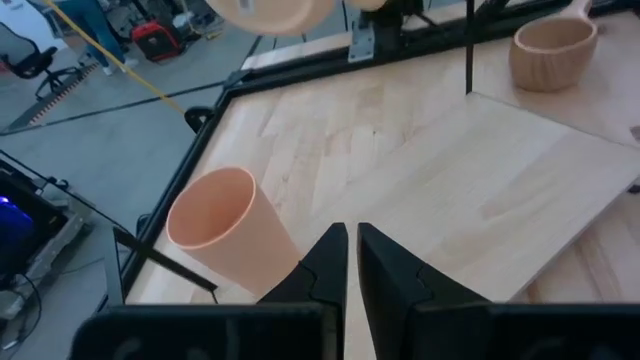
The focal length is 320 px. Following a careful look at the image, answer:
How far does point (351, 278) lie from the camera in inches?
12.03

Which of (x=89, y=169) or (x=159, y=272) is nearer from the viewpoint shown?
(x=159, y=272)

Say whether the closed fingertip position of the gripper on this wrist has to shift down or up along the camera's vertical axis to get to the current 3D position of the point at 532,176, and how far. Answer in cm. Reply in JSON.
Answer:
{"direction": "up", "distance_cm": 2.6}

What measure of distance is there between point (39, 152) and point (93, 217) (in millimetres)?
1779

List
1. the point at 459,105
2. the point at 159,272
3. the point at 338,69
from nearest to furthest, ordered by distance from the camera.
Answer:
1. the point at 459,105
2. the point at 159,272
3. the point at 338,69

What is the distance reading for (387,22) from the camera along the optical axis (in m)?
0.583

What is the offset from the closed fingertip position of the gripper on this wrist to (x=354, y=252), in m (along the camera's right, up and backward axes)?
(0.022, -0.050, -0.213)

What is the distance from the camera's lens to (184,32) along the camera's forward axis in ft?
13.342

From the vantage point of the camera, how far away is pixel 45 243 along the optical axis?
190.7cm

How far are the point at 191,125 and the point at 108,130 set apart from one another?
2915 mm

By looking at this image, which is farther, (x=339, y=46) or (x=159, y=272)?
(x=339, y=46)

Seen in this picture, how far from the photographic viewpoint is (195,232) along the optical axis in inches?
10.48

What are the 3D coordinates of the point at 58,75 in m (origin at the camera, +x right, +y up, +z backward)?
(-3.641, 1.483, -4.414)

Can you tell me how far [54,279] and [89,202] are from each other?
605 millimetres

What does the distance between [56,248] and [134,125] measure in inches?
52.93

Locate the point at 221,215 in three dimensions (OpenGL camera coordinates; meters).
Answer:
(-0.089, -0.028, -0.285)

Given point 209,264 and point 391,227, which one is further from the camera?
point 391,227

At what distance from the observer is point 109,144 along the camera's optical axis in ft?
9.210

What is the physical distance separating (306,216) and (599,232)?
1.020 ft

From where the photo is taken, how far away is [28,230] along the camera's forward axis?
6.097 ft

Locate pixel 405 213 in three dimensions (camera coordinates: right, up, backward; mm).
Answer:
(85, -31, -333)

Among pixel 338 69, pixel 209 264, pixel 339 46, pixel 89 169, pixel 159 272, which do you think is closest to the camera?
pixel 209 264

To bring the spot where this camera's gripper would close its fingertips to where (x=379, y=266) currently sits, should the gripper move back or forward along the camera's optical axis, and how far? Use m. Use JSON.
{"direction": "back", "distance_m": 0.032}

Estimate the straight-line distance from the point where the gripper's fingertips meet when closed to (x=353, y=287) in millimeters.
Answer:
206

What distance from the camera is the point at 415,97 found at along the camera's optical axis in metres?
0.522

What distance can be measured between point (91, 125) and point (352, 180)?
371.6cm

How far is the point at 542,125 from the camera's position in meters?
0.349
